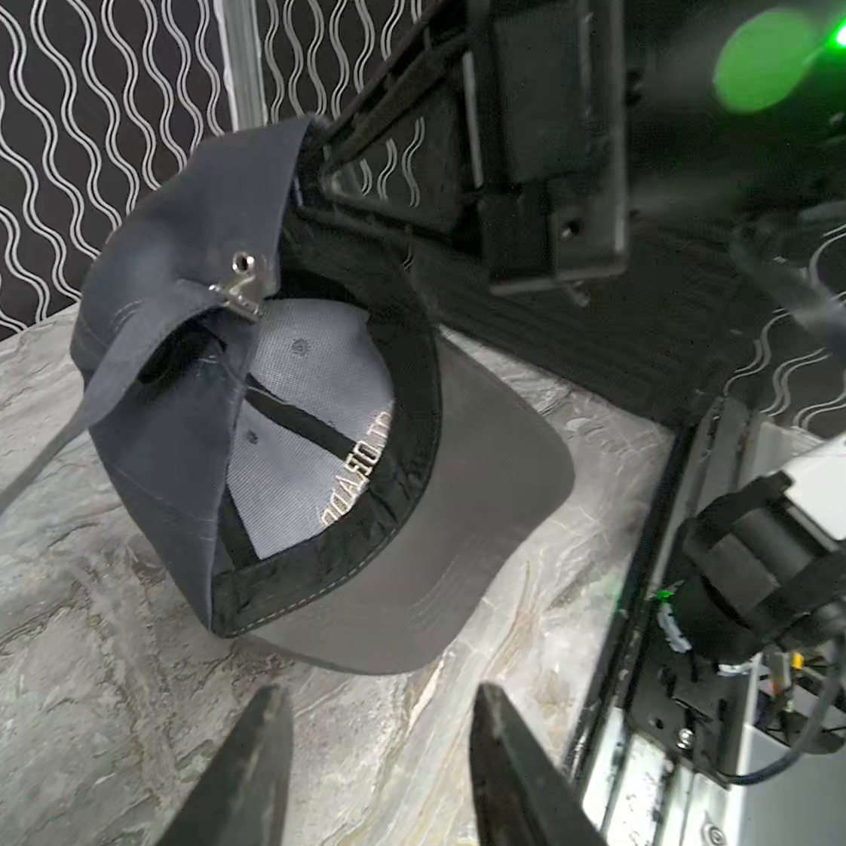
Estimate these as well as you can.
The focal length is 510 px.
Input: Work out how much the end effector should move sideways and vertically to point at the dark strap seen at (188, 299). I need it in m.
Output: left by 0.060 m, up by 0.050 m
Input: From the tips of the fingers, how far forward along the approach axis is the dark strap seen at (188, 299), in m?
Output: 0.096 m
